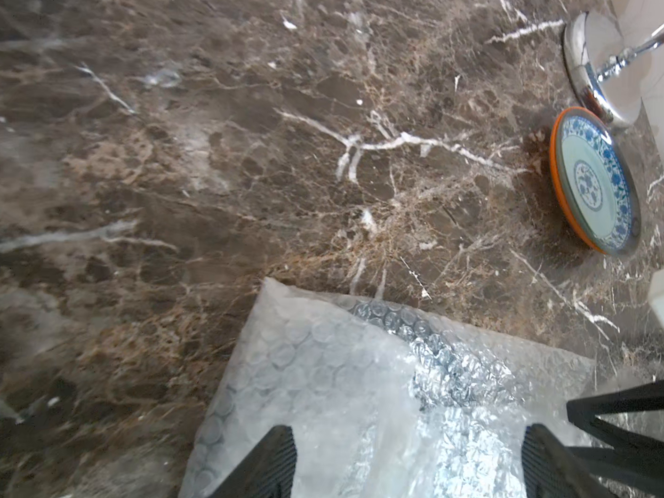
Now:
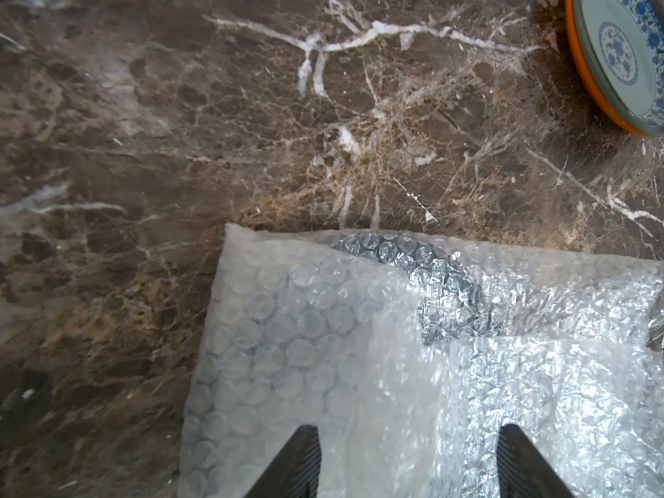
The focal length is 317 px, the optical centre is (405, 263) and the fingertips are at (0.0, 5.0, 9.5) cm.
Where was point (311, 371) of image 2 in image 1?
[312, 421]
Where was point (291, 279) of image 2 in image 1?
[312, 334]
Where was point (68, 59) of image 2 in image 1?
[164, 124]
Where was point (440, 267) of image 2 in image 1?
[433, 341]
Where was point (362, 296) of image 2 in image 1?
[369, 358]
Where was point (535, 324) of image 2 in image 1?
[503, 400]
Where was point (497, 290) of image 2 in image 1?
[477, 367]
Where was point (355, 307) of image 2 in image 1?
[360, 367]
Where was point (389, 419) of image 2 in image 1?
[374, 474]
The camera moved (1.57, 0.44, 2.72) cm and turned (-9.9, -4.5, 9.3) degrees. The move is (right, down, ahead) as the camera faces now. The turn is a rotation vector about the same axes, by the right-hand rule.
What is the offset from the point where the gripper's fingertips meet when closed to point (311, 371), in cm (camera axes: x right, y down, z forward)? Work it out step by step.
Match in image 1: (312, 421)
Lens distortion: small
Without the rotation = (312, 421) rotated by (9.9, 4.5, -9.3) degrees = (364, 365)
Shift in x = 364 - 311 = 53 px
Pixels from centre = 364 - 405 = -41 px
Depth = (focal length * move right - pixels from centre * move ahead) / shift = (317 * 1.57 - (-41) * 2.72) / 53 = (497.69 - (-111.52)) / 53 = 609.21 / 53 = 11.5 cm
Right of the camera ~ -3.4 cm
Down from the camera ~ 3.7 cm
Offset = (right, down, depth) - fingertips = (-3.4, 3.7, 11.5) - (0.0, 5.0, 9.5) = (-3.4, -1.3, 2.0) cm
Would the fingertips close on that exact spot? no
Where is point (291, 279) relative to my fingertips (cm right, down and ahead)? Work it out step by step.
Match in image 1: (312, 334)
Lens distortion: small
Without the rotation = (312, 334) rotated by (9.9, 4.5, -9.3) degrees = (348, 289)
Shift in x = 348 - 291 = 57 px
Pixels from centre = 348 - 405 = -57 px
Depth = (focal length * move right - pixels from centre * move ahead) / shift = (317 * 1.57 - (-57) * 2.72) / 57 = (497.69 - (-155.04)) / 57 = 652.73 / 57 = 11.5 cm
Right of the camera = (x - centre x) * depth / focal length = (291 - 405) * 11.5 / 317 = -4.1 cm
Down from the camera = (y - centre y) * depth / focal length = (279 - 263) * 11.5 / 317 = 0.6 cm
Offset = (right, down, depth) - fingertips = (-4.1, 0.6, 11.5) - (0.0, 5.0, 9.5) = (-4.1, -4.4, 2.0) cm
Would the fingertips close on that exact spot? no
